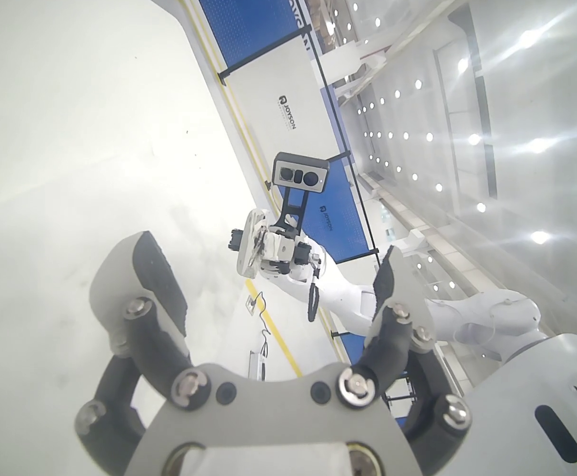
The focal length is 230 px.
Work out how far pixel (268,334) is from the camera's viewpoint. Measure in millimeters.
1877 millimeters
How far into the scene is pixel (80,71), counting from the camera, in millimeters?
230 millimeters
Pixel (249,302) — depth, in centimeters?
178.4 centimeters
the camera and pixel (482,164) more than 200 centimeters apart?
yes
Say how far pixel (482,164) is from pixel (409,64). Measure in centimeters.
303.2 centimeters
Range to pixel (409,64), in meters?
5.403 meters
